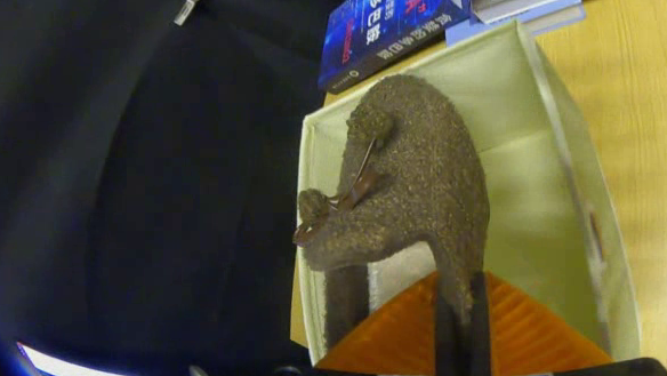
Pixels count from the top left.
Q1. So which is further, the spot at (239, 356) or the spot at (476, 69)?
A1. The spot at (239, 356) is further.

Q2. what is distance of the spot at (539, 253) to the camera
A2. About 11.7 inches.

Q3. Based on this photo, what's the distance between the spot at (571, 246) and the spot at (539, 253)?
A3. Estimated: 1.2 inches.

